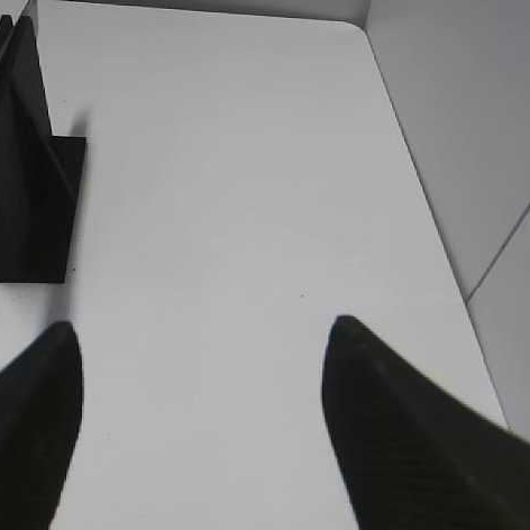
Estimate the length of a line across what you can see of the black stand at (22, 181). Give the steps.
Actual span ≈ 17.5 cm
Opposite edges: (8, 281), (39, 65)
Apparent span = sqrt((39 - 8)^2 + (281 - 65)^2) = 218 px
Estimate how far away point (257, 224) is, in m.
0.458
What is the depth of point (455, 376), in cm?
38.9
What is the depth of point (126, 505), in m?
0.320
